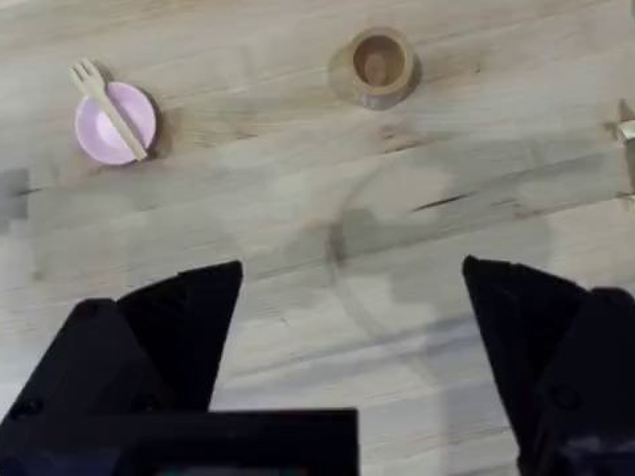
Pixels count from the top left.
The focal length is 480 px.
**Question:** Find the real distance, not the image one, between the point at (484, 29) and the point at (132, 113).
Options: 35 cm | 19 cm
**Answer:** 35 cm

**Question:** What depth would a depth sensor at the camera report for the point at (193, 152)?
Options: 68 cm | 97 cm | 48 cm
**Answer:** 48 cm

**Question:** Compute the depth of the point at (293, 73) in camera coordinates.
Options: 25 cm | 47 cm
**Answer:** 47 cm

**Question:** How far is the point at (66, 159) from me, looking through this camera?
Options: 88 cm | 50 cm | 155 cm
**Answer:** 50 cm

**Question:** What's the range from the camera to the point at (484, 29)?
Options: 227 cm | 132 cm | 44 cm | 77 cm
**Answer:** 44 cm

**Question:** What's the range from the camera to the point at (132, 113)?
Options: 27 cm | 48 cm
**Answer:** 48 cm

